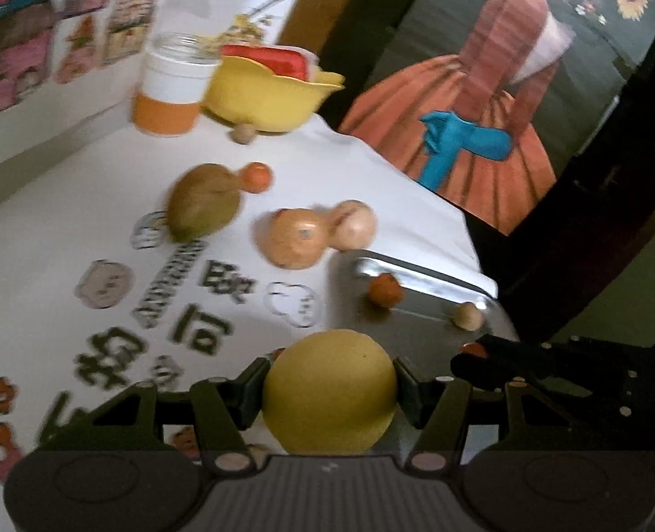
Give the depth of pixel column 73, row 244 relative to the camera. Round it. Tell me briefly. Somewhere near 18 cm.
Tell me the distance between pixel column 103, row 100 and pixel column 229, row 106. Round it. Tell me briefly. Around 16 cm.
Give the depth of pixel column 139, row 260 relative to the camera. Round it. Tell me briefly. Depth: 20 cm.
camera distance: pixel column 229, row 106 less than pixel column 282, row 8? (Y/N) Y.
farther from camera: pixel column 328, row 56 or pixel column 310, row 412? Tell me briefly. The farther one is pixel column 328, row 56.
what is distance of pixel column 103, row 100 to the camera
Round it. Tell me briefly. 24 cm or so.
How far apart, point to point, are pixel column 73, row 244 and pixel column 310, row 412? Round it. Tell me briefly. About 19 cm apart.
